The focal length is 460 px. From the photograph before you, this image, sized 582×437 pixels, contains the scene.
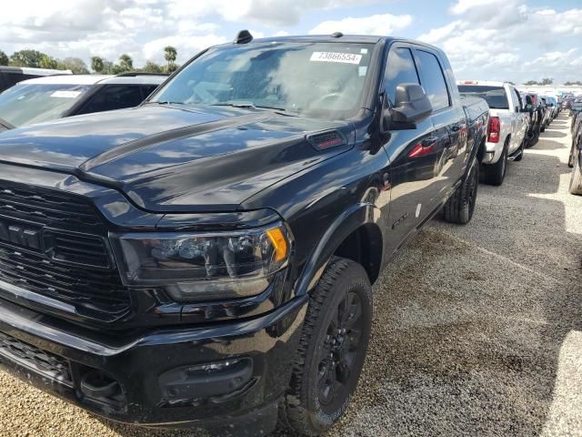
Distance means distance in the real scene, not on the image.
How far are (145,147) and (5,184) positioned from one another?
1.71ft

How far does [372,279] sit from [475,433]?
0.98 meters

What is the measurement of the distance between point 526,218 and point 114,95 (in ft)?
19.2

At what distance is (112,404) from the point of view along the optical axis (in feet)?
5.45

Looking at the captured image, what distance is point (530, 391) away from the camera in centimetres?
269

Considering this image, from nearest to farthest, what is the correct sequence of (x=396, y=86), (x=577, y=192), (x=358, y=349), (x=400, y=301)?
(x=358, y=349)
(x=396, y=86)
(x=400, y=301)
(x=577, y=192)

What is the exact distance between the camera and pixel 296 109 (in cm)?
280

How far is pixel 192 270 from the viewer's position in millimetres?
1565

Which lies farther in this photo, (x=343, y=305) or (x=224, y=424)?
(x=343, y=305)

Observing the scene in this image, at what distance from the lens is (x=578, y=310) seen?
145 inches

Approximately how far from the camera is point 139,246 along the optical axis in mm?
1540

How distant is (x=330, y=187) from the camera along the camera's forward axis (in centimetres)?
206

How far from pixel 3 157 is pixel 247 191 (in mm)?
957

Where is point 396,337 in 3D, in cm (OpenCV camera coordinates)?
(73, 83, 322)

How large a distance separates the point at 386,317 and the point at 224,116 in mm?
1962

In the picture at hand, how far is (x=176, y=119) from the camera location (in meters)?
2.46

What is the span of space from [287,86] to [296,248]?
1511 mm

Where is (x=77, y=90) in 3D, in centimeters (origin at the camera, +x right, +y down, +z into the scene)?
(-273, -164, 592)

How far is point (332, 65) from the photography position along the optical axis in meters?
2.93

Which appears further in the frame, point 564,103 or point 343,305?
point 564,103

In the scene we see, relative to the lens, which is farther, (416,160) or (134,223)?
(416,160)

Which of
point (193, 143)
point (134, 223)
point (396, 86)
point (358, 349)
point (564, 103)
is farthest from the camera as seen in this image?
point (564, 103)

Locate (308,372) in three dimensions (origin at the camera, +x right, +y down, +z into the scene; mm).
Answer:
(75, 656, 1964)
